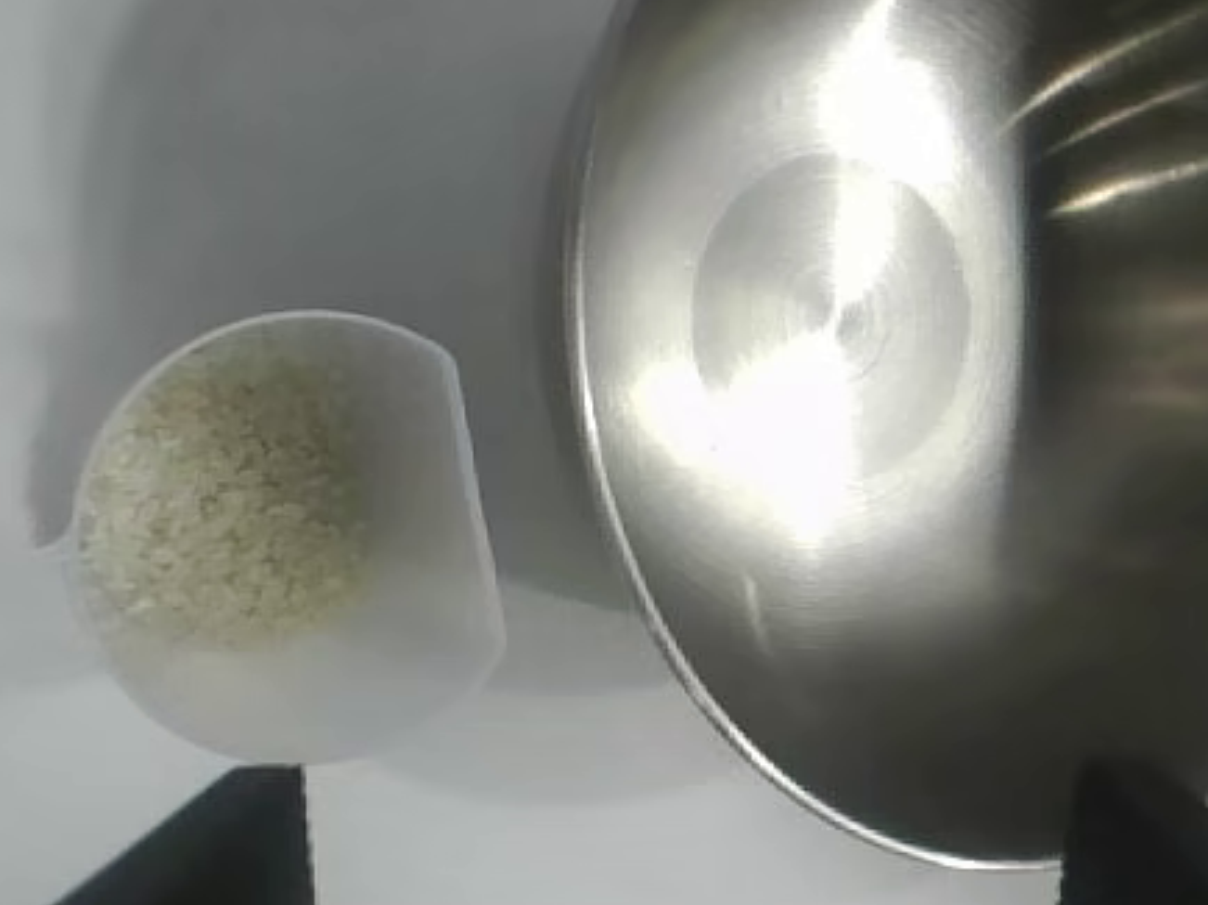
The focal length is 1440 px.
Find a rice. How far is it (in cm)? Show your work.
Pixel: (224, 536)
Edges: (224, 346), (224, 647)
Span in pixels = 647 - 346 = 301 px
True span ≈ 6.3 cm
Distance from the camera = focal length · true span / span in pixels = 1440 · 6.3 / 301 = 30.1 cm
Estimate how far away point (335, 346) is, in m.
0.307
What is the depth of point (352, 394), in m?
0.310
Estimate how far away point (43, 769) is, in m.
0.289
